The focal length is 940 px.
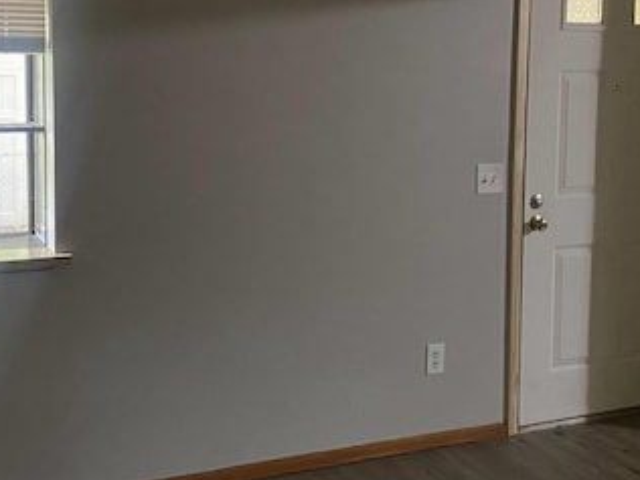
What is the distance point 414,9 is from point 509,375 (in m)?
1.55

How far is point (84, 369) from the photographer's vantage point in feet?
10.6

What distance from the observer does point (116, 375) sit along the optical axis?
329 cm

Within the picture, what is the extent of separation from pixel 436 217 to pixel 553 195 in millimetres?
568

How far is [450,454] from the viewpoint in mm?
3800

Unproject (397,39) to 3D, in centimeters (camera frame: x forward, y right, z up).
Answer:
(350, 29, 75)

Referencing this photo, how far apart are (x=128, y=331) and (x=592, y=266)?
1988 millimetres

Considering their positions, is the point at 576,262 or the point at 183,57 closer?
the point at 183,57

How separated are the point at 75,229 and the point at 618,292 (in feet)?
7.69

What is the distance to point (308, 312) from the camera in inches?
139

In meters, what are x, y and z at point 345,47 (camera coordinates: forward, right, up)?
(3.42, 0.09, 0.71)

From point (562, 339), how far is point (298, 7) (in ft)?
5.95

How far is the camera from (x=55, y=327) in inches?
125

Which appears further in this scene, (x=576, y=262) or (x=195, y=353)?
(x=576, y=262)

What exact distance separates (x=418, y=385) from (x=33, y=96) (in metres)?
1.82

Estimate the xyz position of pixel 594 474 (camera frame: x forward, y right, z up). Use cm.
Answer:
(363, 103, -88)

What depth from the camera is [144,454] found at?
338 cm

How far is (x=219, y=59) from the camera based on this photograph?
3238mm

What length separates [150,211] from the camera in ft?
10.6

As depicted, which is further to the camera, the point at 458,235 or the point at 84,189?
the point at 458,235

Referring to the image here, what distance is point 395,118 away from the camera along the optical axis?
3.55 metres
